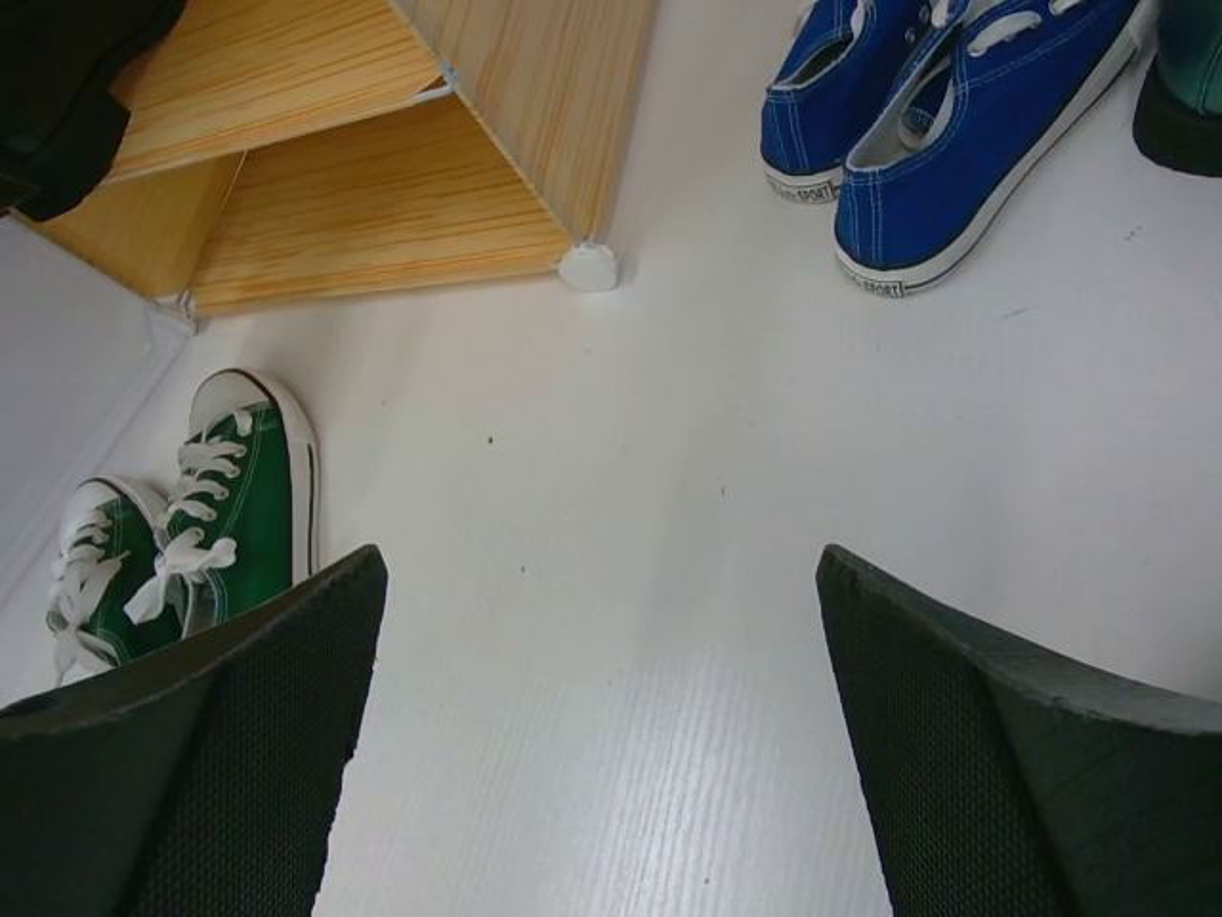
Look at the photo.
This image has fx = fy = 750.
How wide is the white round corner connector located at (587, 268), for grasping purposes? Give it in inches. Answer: 1.5 inches
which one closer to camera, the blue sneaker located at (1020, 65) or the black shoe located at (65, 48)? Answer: the blue sneaker
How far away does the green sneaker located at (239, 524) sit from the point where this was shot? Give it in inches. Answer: 18.0 inches
